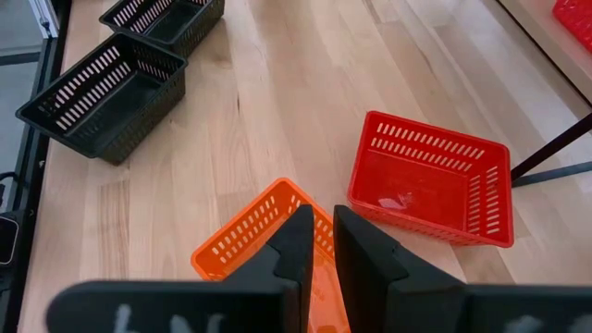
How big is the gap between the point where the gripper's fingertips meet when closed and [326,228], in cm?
18.0

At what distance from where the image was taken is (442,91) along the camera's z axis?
0.42 meters

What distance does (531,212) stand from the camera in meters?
0.34

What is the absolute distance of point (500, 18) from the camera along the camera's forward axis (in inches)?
20.00

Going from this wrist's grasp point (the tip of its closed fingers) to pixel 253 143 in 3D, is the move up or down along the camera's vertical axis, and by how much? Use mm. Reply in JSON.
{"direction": "up", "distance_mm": 45}

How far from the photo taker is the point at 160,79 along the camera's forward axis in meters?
0.40

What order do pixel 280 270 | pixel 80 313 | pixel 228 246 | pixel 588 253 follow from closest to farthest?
pixel 80 313 < pixel 280 270 < pixel 228 246 < pixel 588 253

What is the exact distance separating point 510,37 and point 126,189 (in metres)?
0.61

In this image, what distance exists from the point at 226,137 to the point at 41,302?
24.2 centimetres

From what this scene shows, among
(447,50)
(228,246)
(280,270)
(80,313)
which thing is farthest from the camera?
(447,50)

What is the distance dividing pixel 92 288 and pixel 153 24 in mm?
523

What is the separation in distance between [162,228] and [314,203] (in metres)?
0.17

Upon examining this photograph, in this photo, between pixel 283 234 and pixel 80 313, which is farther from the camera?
pixel 283 234

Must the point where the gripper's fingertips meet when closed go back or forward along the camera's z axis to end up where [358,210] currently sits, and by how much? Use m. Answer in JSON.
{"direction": "forward", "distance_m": 0.190}

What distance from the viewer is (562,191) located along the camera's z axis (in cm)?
35.6

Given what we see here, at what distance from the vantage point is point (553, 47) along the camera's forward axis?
261 mm

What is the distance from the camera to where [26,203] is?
0.32 metres

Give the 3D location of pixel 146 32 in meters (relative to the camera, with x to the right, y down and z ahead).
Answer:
(-0.226, -0.202, 0.450)

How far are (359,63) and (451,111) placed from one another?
147mm

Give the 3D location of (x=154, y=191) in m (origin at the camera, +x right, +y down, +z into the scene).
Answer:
(-0.158, 0.030, 0.333)

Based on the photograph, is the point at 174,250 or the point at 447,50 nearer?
the point at 174,250

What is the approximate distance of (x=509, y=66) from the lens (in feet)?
1.49

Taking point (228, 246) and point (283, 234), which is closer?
point (283, 234)

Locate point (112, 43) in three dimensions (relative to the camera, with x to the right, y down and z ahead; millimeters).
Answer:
(-232, -154, 374)

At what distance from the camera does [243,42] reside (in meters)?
0.45

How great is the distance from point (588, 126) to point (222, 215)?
1.126 feet

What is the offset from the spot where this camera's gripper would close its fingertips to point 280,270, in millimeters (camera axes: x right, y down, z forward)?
(-13, 3, -49)
